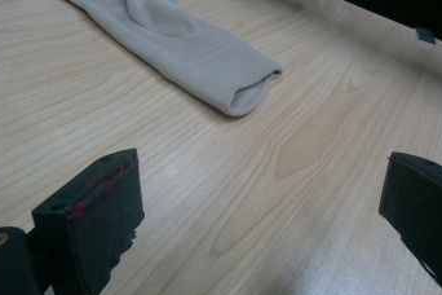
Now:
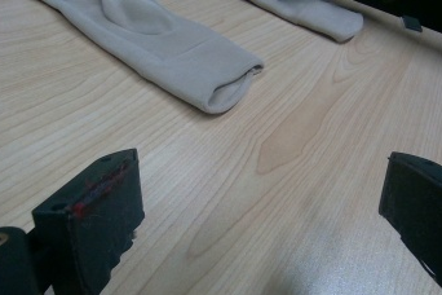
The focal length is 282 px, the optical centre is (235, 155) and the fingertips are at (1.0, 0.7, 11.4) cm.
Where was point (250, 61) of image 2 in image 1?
[269, 66]
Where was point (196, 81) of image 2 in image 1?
[218, 84]
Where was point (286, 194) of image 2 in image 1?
[305, 197]
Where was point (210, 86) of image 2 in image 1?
[231, 88]
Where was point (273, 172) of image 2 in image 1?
[292, 176]
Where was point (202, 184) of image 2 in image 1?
[224, 184]
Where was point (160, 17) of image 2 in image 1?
[183, 19]
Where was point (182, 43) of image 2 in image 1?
[204, 46]
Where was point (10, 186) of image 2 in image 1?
[41, 178]
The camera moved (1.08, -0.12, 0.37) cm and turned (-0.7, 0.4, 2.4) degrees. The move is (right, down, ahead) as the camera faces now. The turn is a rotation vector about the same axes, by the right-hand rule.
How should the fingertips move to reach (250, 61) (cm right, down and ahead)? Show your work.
Match in image 1: (269, 66)
Lens distortion: small, but the shift is too small to rely on once the turn is undone
Depth by eye: about 22.7 cm
Right of the camera = (x - centre x) * depth / focal length = (250 - 235) * 22.7 / 282 = 1.2 cm
Down from the camera = (y - centre y) * depth / focal length = (61 - 155) * 22.7 / 282 = -7.6 cm
Offset = (right, down, depth) - fingertips = (1.2, -7.6, 22.7) - (1.0, 0.7, 11.4) = (0.2, -8.3, 11.3) cm
If I closed now, would that point be between the fingertips? no
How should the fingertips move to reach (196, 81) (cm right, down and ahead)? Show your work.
Match in image 1: (218, 84)
Lens distortion: small
Corrected for the turn = (218, 84) rotated by (0.7, -0.4, -2.4) degrees = (213, 81)
Parallax in x = 213 - 196 = 17 px
Pixels from centre = 213 - 235 = -22 px
Depth = (focal length * move right - pixels from centre * move ahead) / parallax = (282 * 1.08 - (-22) * 0.37) / 17 = (304.56 - (-8.14)) / 17 = 312.7 / 17 = 18.4 cm
Right of the camera = (x - centre x) * depth / focal length = (196 - 235) * 18.4 / 282 = -2.5 cm
Down from the camera = (y - centre y) * depth / focal length = (81 - 155) * 18.4 / 282 = -4.8 cm
Offset = (right, down, depth) - fingertips = (-2.5, -4.8, 18.4) - (1.0, 0.7, 11.4) = (-3.5, -5.5, 7.0) cm
If I closed now, would that point be between the fingertips? no
